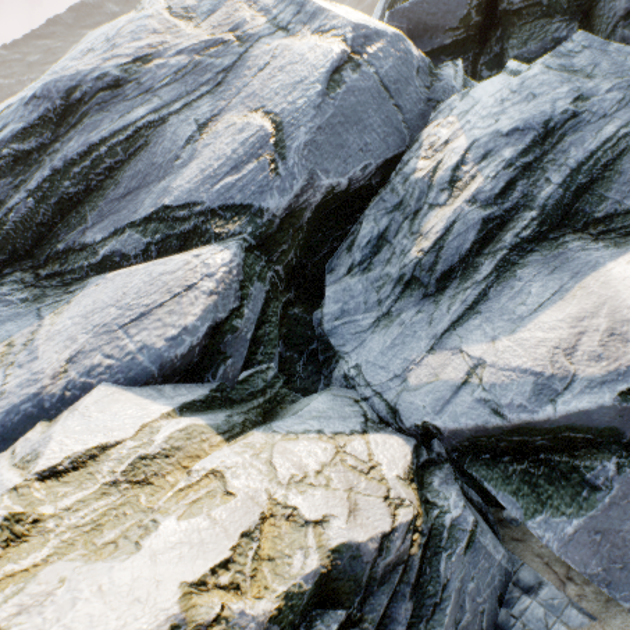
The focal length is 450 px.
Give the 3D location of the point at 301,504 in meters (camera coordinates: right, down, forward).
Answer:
(-0.11, 1.60, 3.86)

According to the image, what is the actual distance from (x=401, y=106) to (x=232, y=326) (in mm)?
5103

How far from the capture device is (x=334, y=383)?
20.8ft

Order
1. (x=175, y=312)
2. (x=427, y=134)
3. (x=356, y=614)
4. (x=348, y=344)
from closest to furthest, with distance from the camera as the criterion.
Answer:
(x=356, y=614), (x=175, y=312), (x=348, y=344), (x=427, y=134)

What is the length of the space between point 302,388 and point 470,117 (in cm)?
503

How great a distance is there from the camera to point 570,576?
14.5 feet

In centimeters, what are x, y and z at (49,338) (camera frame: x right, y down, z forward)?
(-357, 30, 624)

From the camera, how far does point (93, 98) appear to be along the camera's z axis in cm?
959

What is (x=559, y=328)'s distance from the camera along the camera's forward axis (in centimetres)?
432

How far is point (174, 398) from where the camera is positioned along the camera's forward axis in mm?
4975

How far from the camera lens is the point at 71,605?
2761 millimetres

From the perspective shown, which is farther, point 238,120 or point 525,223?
point 238,120

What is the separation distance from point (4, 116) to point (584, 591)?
13.9m

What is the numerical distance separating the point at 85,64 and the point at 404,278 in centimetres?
920

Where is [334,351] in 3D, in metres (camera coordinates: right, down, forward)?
(0.32, 0.55, 6.92)

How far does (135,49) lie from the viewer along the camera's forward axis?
33.7 ft

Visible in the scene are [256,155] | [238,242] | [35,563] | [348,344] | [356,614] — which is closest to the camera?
[35,563]

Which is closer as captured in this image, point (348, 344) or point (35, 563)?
point (35, 563)

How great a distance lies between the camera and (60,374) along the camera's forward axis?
5.30 metres

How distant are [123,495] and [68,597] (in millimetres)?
1045

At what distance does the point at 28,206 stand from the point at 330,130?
6291mm

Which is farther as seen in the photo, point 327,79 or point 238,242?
point 327,79

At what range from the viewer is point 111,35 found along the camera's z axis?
11.6m
